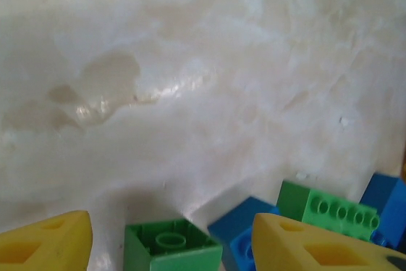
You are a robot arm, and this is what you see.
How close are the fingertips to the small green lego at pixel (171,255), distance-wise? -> 1.8 cm
